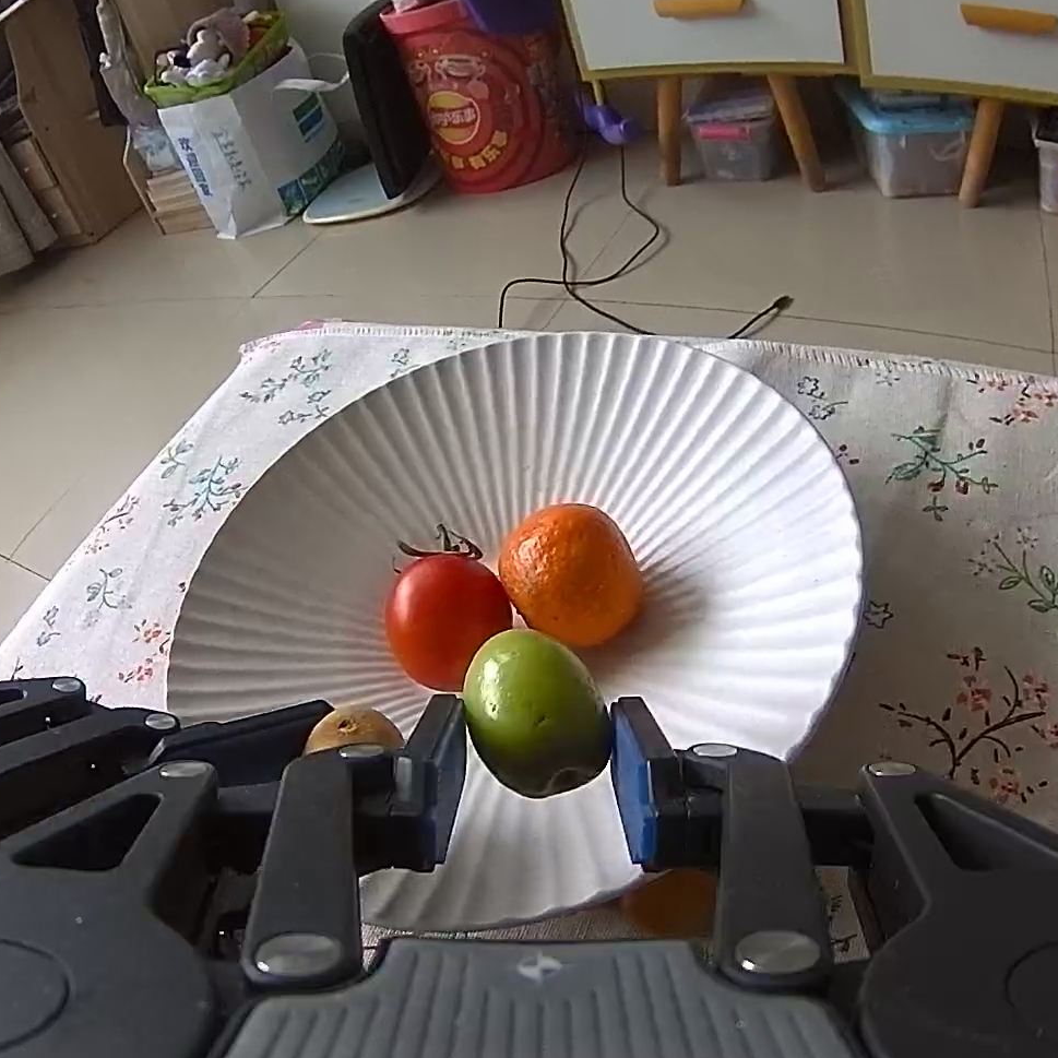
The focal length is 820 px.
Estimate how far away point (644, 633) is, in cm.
23.4
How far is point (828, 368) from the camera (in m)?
0.300
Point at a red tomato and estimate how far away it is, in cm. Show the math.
Pixel: (448, 606)
Opposite edges: (402, 666), (483, 565)
Apparent size = √((483 − 402)² + (666 − 565)²) = 129 px
Physical size ≈ 3.8 cm
Depth = focal length × physical size / apparent size = 820 × 3.8 / 129 = 24.2 cm
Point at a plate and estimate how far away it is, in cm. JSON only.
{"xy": [727, 498], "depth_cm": 23.8}
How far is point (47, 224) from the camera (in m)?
1.762
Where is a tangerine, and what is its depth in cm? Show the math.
Pixel: (570, 571)
Opposite edges: (536, 511), (606, 640)
Apparent size = √((606 − 536)² + (640 − 511)²) = 147 px
Physical size ≈ 4.1 cm
Depth = focal length × physical size / apparent size = 820 × 4.1 / 147 = 22.9 cm
